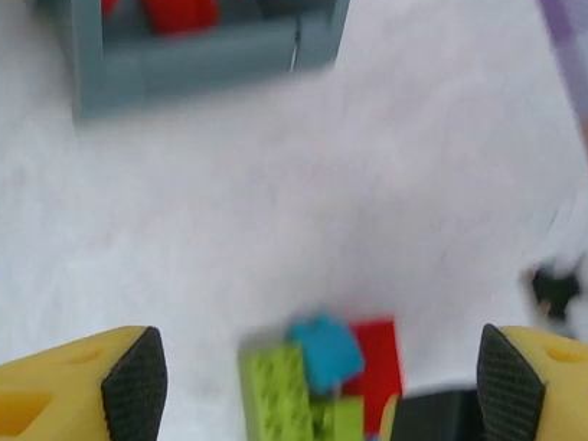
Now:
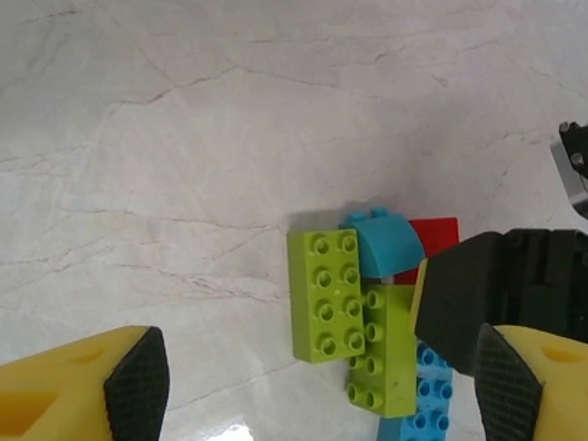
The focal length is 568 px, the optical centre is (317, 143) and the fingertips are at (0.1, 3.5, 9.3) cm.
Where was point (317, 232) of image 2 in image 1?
[264, 352]
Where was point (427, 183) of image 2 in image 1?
[367, 283]
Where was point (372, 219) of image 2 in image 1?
[314, 329]
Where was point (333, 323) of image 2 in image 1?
[284, 436]
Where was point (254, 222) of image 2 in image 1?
[204, 347]
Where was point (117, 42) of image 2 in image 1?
[66, 197]
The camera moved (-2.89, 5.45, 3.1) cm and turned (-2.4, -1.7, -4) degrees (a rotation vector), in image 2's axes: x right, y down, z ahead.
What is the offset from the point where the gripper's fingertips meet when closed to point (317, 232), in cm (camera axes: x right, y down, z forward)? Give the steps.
Match in image 1: (264, 352)
Lens distortion: small
With the camera's turn undone = (264, 352) rotated by (2.4, 1.7, 4) degrees = (268, 321)
Shift in y = 321 - 232 = 89 px
Pixels from centre = 321 - 143 = 178 px
Depth = (focal length * move down - pixels from centre * move ahead) / shift = (568 * 5.45 - 178 * 3.1) / 89 = (3095.6 - 551.8) / 89 = 2543.8 / 89 = 28.6 cm
Right of the camera = (x - centre x) * depth / focal length = (317 - 317) * 28.6 / 568 = 0.0 cm
Down from the camera = (y - centre y) * depth / focal length = (232 - 143) * 28.6 / 568 = 4.5 cm
From the fingertips = (right, down, depth) - fingertips = (0.0, 4.5, 28.6) - (0.1, 3.5, 9.3) = (-0.1, 1.0, 19.3) cm
If I closed now, would that point be between the fingertips? no
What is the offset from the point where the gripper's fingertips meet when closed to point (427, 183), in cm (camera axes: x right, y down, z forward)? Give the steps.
Match in image 1: (367, 283)
Lens distortion: small
With the camera's turn undone = (367, 283) rotated by (2.4, 1.7, 4) degrees = (374, 262)
Shift in y = 262 - 183 = 79 px
Pixels from centre = 262 - 143 = 119 px
Depth = (focal length * move down - pixels from centre * move ahead) / shift = (568 * 5.45 - 119 * 3.1) / 79 = (3095.6 - 368.9) / 79 = 2726.7 / 79 = 34.5 cm
Right of the camera = (x - centre x) * depth / focal length = (427 - 317) * 34.5 / 568 = 6.7 cm
Down from the camera = (y - centre y) * depth / focal length = (183 - 143) * 34.5 / 568 = 2.4 cm
From the fingertips = (right, down, depth) - fingertips = (6.7, 2.4, 34.5) - (0.1, 3.5, 9.3) = (6.6, -1.1, 25.2) cm
If I closed now, would that point be between the fingertips? no
